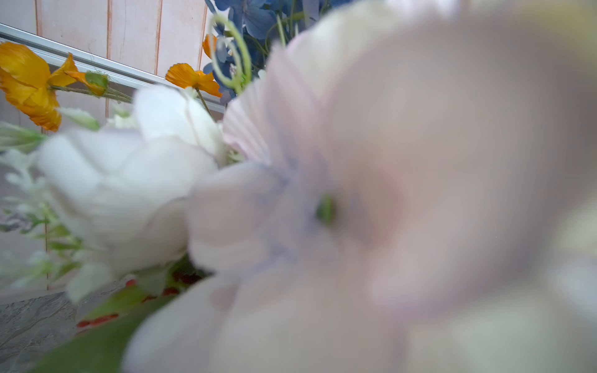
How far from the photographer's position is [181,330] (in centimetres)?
7.0

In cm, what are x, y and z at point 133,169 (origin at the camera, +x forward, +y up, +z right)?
(6.7, 0.7, -5.1)

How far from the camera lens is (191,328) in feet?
0.231

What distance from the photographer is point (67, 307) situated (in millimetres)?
357

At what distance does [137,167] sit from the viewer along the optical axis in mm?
67

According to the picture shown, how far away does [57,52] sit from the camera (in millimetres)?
289

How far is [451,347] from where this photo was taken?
0.198 ft

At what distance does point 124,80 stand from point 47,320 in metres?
0.380

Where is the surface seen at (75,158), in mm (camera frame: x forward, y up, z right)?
(63, 10, -66)

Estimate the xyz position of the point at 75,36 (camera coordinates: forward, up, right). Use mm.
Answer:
(320, 224, -333)

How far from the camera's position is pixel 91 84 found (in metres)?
0.184

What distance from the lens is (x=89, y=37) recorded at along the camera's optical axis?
0.330m

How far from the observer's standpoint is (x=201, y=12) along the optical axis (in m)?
0.411
